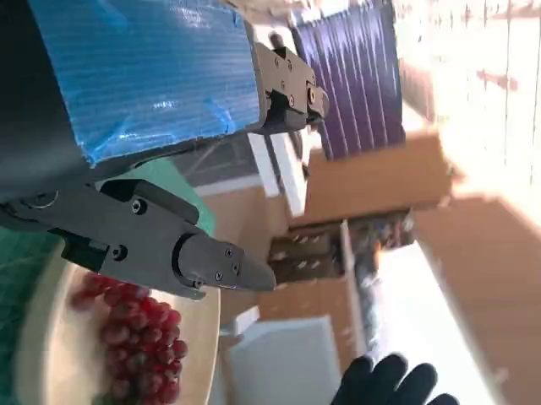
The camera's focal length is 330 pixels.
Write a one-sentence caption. A robot gripper with blue tape hovers near a pale plate of red grapes in a cluttered, brightly lit room.
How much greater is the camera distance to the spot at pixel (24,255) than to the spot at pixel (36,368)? Around 4.8 centimetres
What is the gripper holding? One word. Nothing
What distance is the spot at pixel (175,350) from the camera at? Around 32.3 centimetres
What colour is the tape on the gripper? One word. Blue
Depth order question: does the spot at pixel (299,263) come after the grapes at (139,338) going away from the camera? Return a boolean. True
